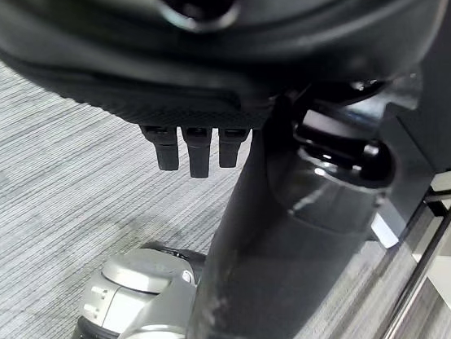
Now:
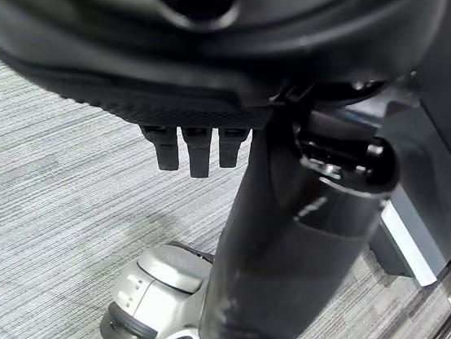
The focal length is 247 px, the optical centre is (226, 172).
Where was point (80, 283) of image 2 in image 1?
[54, 300]
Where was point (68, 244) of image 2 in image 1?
[34, 262]
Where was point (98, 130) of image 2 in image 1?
[47, 140]
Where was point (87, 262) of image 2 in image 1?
[58, 278]
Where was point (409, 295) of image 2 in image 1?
[378, 257]
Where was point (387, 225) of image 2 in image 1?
hidden
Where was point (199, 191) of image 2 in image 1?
[168, 188]
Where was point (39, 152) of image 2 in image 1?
out of view
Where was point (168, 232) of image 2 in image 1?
[140, 235]
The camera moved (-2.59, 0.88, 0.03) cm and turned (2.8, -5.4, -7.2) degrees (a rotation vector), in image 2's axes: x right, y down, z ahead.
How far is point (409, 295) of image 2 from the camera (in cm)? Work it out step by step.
Same point in image 1: (378, 257)
Lens distortion: small
Without the rotation = (378, 257) rotated by (-2.8, 5.4, 7.2) degrees = (402, 298)
Parallax in x = 402 - 409 = -7 px, too small to triangulate
Estimated depth ~ 74.8 cm
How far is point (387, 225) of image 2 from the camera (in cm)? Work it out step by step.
Same point in image 1: hidden, so can't triangulate
Estimated depth ~ 57.0 cm
